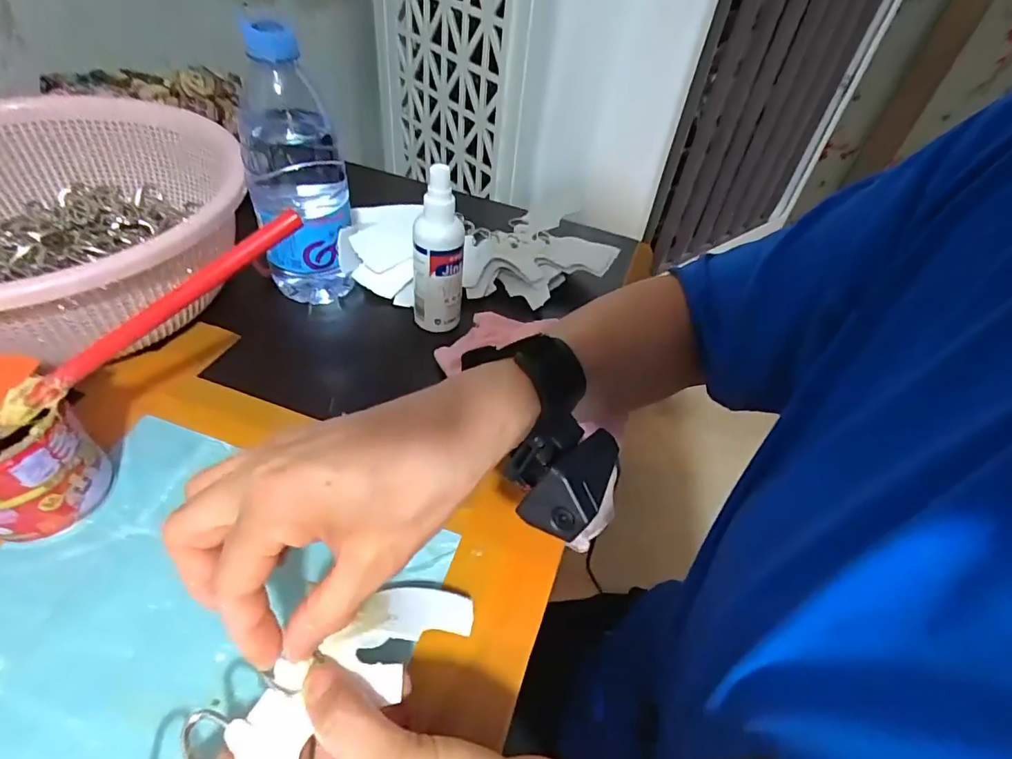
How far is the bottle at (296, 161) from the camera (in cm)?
40.4
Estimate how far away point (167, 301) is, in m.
0.273
